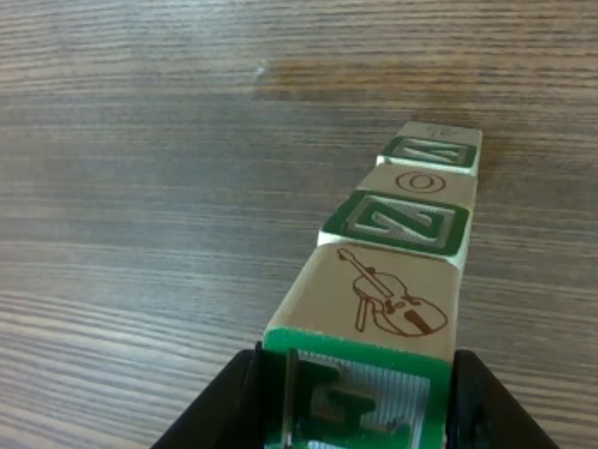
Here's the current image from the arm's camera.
In the image from the wrist camera, what shift lines the gripper up on the green-faced cube at pixel (360, 328)? Report lengths in inches. Count right and down as positive.

[0.0, -0.4]

What's the left-right and up-down distance between where the gripper is pointing and the brown violin drawing at pixel (406, 314)? Report lengths in inches. Use signs: + is right and down.

[0.3, -0.4]

